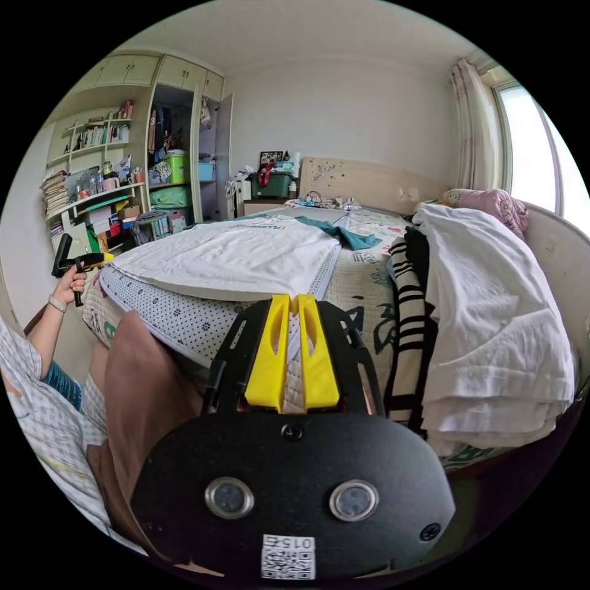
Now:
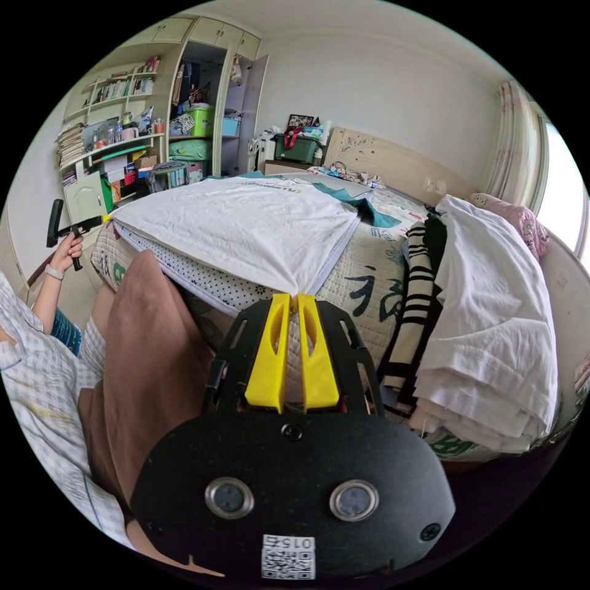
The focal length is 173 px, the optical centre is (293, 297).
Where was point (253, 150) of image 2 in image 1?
[230, 192]
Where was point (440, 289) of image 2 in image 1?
[432, 307]
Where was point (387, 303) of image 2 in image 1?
[381, 333]
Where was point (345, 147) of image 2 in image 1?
[316, 175]
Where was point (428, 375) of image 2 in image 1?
[433, 407]
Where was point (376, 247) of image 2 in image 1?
[360, 273]
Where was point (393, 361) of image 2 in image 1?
[396, 394]
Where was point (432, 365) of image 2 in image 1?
[436, 396]
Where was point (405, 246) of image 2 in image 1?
[390, 266]
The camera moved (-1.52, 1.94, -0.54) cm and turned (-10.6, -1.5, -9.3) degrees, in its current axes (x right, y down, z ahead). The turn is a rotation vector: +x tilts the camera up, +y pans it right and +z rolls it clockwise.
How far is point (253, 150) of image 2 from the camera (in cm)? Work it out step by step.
In image 1: (230, 192)
Lens distortion: too large to triangulate
Estimated depth: about 203.1 cm
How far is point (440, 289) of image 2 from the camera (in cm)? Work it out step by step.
In image 1: (432, 307)
Lens distortion: too large to triangulate
Estimated depth: about 19.0 cm
